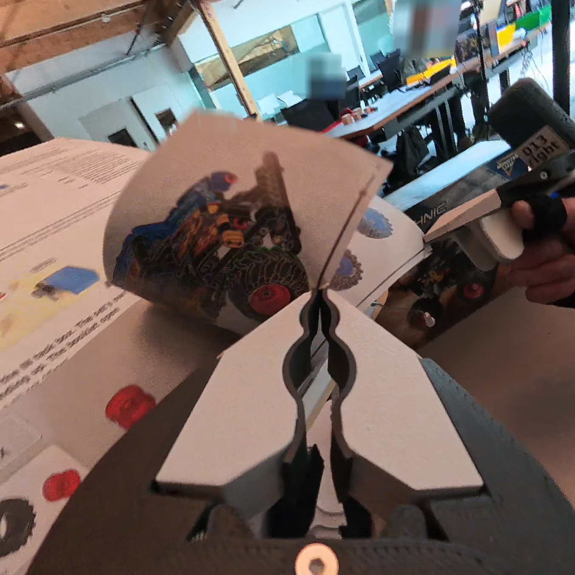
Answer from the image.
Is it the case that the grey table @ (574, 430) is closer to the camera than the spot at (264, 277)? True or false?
false

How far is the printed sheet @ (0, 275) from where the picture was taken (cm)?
25.6 cm, roughly.

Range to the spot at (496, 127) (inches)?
13.3 in, roughly.

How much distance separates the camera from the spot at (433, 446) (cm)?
It's roughly 6.5 cm from the lens.

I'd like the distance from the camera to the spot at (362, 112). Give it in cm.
Around 266.7 cm.

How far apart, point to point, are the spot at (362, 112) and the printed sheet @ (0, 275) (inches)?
Roughly 111.4 in.

